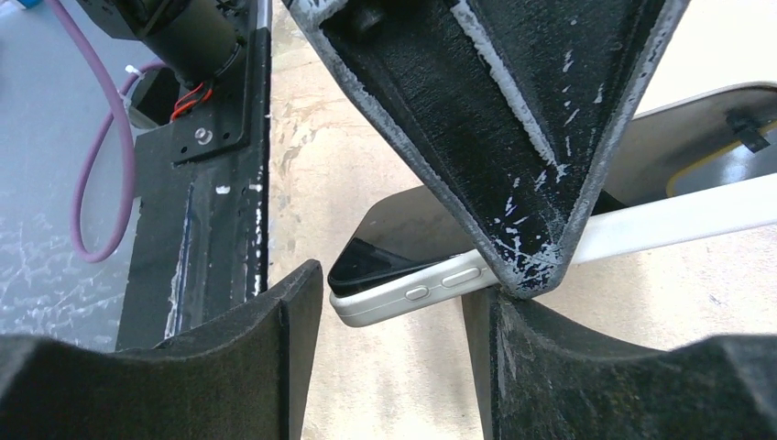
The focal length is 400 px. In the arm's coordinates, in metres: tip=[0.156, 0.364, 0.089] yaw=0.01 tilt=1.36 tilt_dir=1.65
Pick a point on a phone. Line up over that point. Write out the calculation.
Phone: at (411, 265)
Going straight down, the gripper lands at: (391, 267)
Error right in the image: about 0.016 m
Error up in the image: about -0.010 m
Image right, in the arm's axes = (cos(yaw), sin(yaw)) = (cos(0.01), sin(0.01)) = (1.000, 0.010)
Image up, in the arm's axes = (-sin(yaw), cos(yaw)) = (-0.010, 1.000)
Move = error right * image right + error up * image up = 0.016 * (1.000, 0.010) + (-0.010) * (-0.010, 1.000) = (0.016, -0.010) m
Target = tip + move = (0.156, 0.364) + (0.016, -0.010) = (0.172, 0.354) m
Length of the move = sqrt(0.016^2 + (-0.010)^2) = 0.019 m
Lined up before the move (within 0.02 m)? 0.019 < 0.02, so yes
